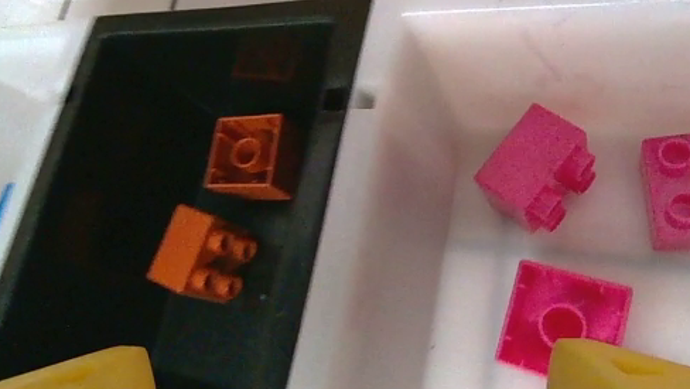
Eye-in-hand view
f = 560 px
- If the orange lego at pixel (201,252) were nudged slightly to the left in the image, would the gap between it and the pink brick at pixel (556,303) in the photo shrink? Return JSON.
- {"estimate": "no"}
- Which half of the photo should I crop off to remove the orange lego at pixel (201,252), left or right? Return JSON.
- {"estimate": "left"}
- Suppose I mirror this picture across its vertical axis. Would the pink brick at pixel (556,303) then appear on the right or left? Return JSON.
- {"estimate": "left"}
